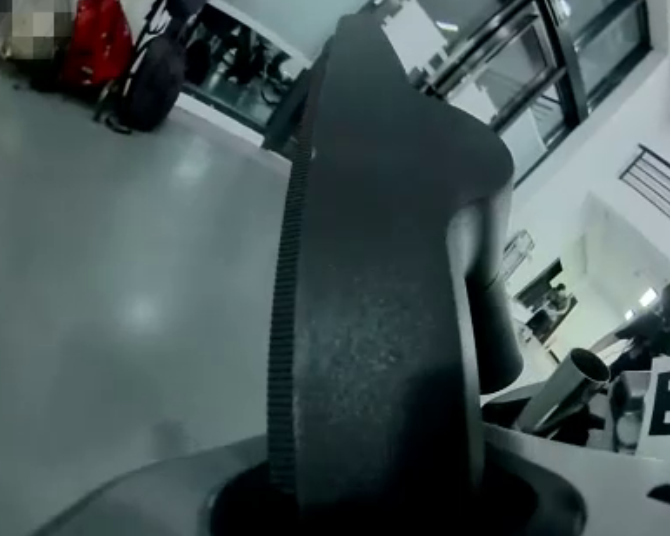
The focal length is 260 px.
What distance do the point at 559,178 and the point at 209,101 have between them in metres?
3.90

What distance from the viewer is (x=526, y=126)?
7.667 ft

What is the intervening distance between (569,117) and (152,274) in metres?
4.36

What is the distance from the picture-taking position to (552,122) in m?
2.40

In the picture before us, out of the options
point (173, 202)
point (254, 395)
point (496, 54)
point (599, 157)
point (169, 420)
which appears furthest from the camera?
point (599, 157)

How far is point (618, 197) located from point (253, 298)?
4955 mm

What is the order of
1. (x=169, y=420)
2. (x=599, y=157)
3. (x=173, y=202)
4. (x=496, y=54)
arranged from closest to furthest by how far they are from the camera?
(x=169, y=420), (x=173, y=202), (x=496, y=54), (x=599, y=157)

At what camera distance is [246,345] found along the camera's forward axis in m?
0.67

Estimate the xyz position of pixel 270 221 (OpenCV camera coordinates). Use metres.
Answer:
(-0.302, -0.215, 1.236)

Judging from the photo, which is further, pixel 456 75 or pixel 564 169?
pixel 564 169

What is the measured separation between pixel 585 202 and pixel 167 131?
5.39 metres

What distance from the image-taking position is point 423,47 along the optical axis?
166.2 cm

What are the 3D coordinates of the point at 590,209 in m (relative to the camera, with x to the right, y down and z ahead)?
(4.545, -1.189, 3.319)

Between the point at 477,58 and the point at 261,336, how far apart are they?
2639mm

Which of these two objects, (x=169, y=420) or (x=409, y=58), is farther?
(x=409, y=58)

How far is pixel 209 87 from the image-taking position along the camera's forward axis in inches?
63.98

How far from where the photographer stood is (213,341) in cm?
62.0

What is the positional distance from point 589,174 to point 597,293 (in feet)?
14.83

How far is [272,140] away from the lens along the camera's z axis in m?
1.92

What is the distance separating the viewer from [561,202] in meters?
2.94

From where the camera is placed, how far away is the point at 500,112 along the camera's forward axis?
214.0 cm

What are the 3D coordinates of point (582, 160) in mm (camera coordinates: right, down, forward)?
(3237, -1566, 2449)

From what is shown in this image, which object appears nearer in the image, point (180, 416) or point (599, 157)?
point (180, 416)
